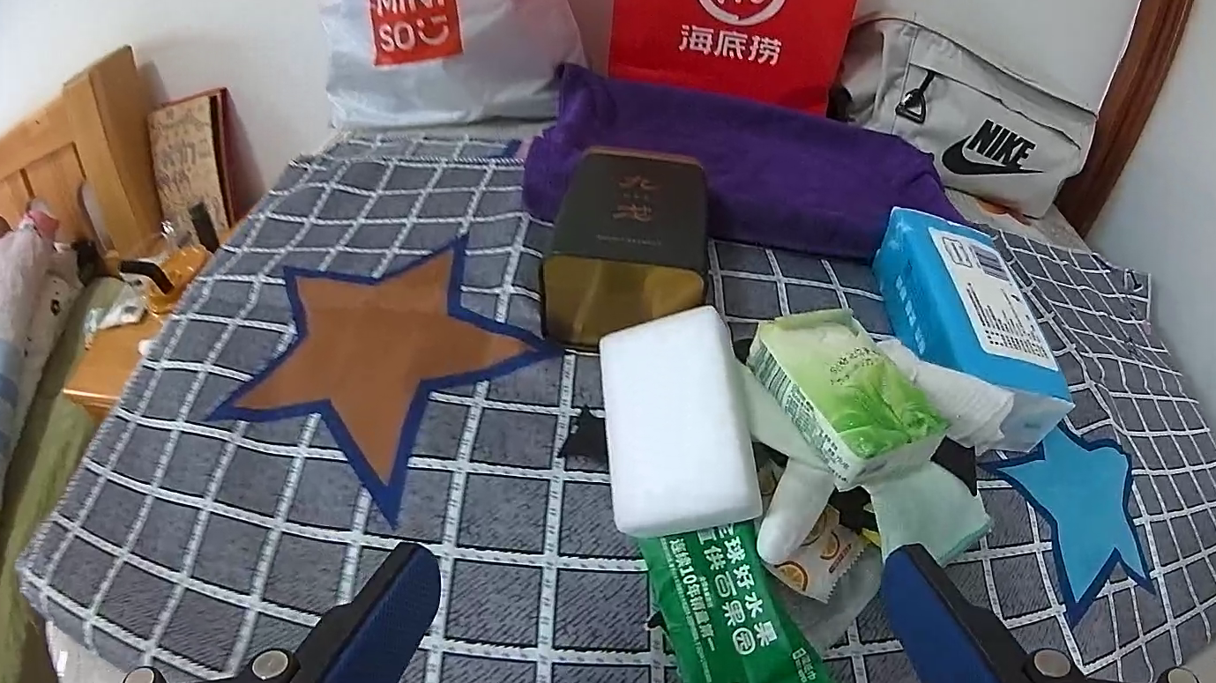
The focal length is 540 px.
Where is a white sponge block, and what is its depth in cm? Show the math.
Position in the image: (678, 429)
Edges: (655, 320), (691, 531)
Apparent size = √((691 - 655)² + (531 - 320)²) = 214 px
Actual size ≈ 8.1 cm
Distance = focal length × actual size / apparent size = 540 × 8.1 / 214 = 20.4 cm
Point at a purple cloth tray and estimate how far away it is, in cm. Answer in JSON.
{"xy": [805, 182], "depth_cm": 43.7}
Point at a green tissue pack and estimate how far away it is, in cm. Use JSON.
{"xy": [854, 405], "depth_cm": 18.0}
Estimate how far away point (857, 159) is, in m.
0.480
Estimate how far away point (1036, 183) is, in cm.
49.3
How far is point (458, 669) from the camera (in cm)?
17.5
